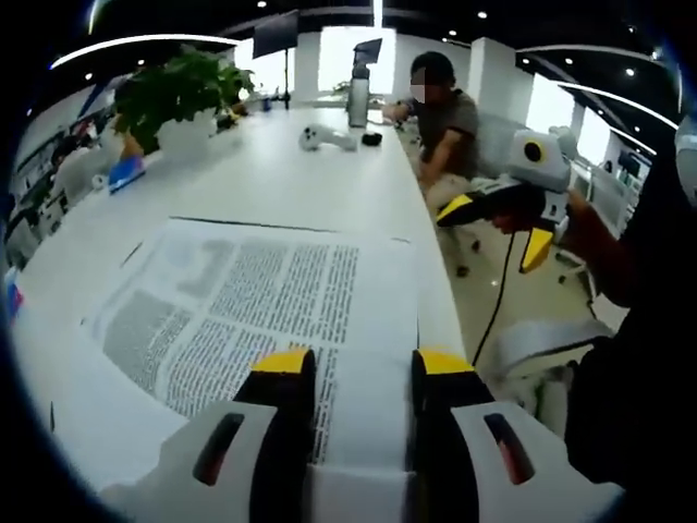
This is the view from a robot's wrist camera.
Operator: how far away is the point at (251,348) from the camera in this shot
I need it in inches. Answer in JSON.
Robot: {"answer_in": 4.7}
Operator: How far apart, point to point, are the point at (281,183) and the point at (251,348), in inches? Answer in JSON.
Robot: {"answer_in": 10.3}
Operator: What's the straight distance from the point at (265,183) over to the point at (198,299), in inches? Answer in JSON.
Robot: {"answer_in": 8.9}
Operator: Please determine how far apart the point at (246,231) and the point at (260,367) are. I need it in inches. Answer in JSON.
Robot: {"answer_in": 6.2}
